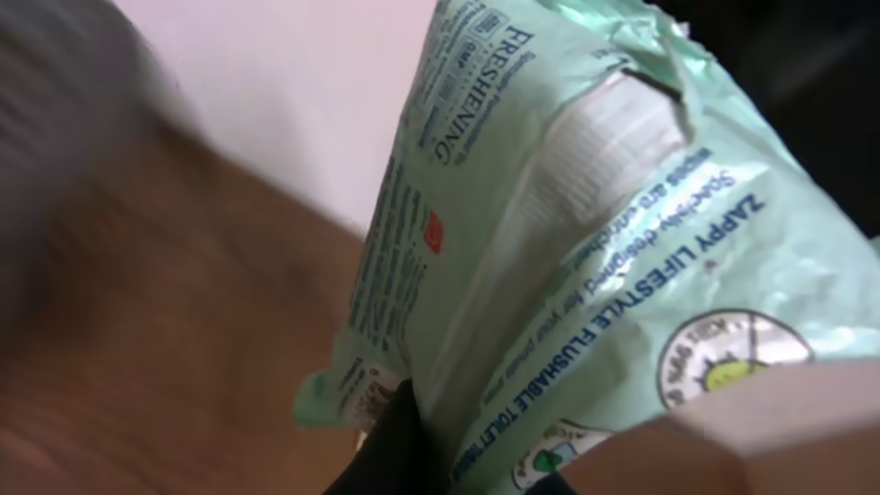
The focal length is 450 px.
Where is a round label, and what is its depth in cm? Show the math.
Pixel: (732, 343)
Endpoints: (659, 370), (786, 327)
Span in pixels = sqrt((786 - 659)^2 + (370 - 327)^2) = 134 px
True span: about 1.6 cm
Distance from the camera = focal length * true span / span in pixels = 450 * 1.6 / 134 = 5.4 cm
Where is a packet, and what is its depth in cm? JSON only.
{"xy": [615, 261], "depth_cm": 5.7}
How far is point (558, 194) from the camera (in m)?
0.062
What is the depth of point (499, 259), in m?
0.068
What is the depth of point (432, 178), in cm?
8.1
